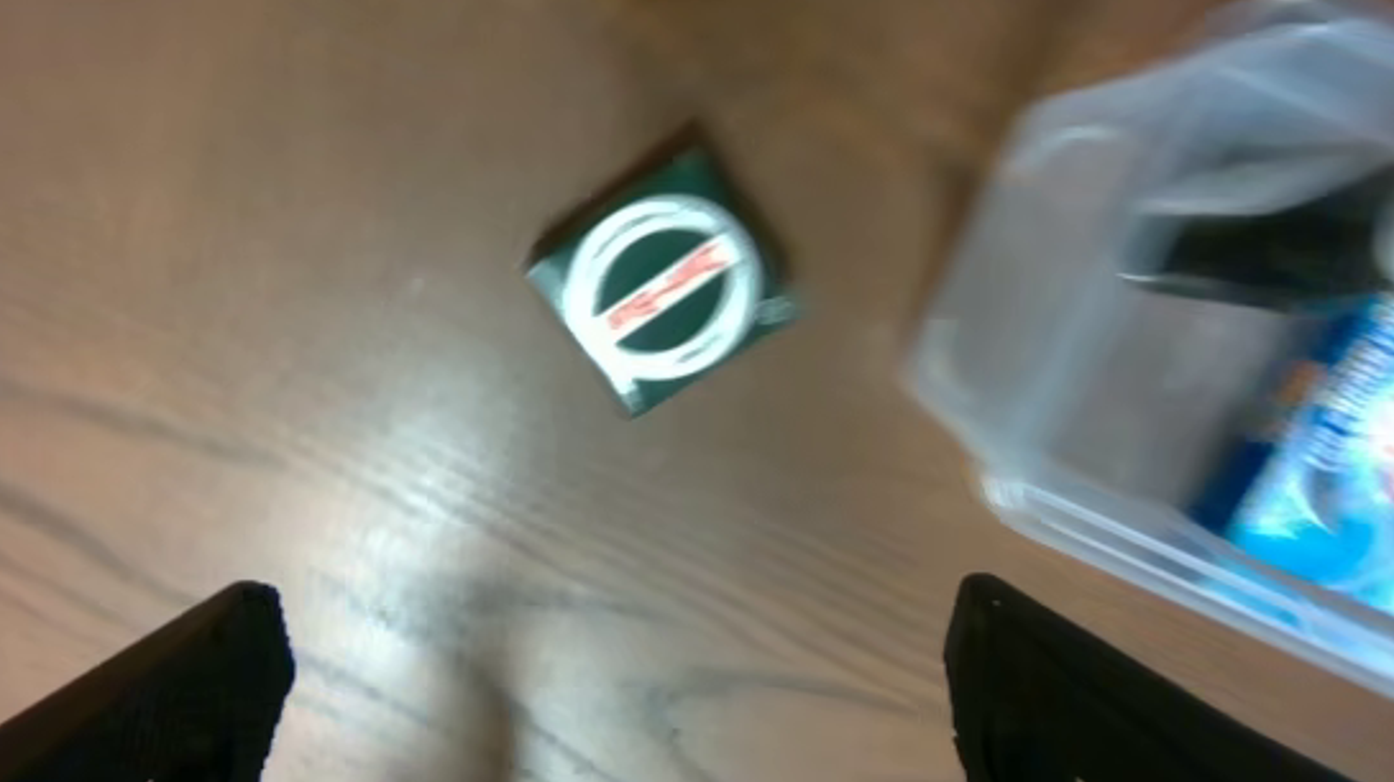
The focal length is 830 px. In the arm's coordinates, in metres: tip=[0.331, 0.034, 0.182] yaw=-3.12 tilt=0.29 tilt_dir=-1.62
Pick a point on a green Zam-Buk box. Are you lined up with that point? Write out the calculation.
Green Zam-Buk box: pixel (656, 279)
Where the gripper would land: (582, 351)
Gap right in the image ≈ 0.022 m
Gap up in the image ≈ 0.024 m
Image right, in the arm's axes = (cos(yaw), sin(yaw)) = (cos(-3.12), sin(-3.12)) = (-1.000, -0.022)
Image up, in the arm's axes = (-sin(yaw), cos(yaw)) = (0.022, -1.000)
Move = gap right × image right + gap up × image up = 0.022 × (-1.000, -0.022) + 0.024 × (0.022, -1.000) = (-0.021, -0.024) m
Target = tip + move = (0.331, 0.034) + (-0.021, -0.024) = (0.310, 0.010) m
Distance to move = √((-0.021)² + (-0.024)²) = 0.032 m
Lined up (within 0.02 m)? 0.032 ≥ 0.02, so no
